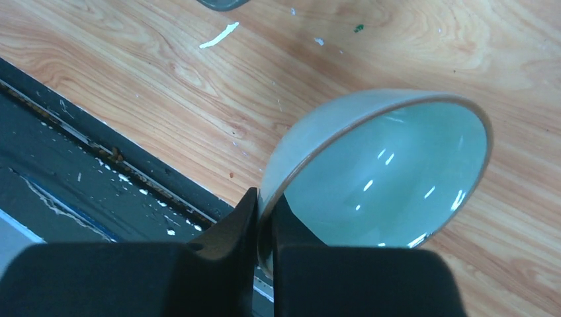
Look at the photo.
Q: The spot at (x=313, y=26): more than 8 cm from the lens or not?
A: yep
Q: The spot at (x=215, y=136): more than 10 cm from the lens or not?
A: yep
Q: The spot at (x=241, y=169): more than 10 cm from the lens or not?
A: yep
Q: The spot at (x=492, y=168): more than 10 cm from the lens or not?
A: yep
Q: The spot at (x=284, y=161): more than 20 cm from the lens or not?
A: nope
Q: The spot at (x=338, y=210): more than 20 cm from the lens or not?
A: nope
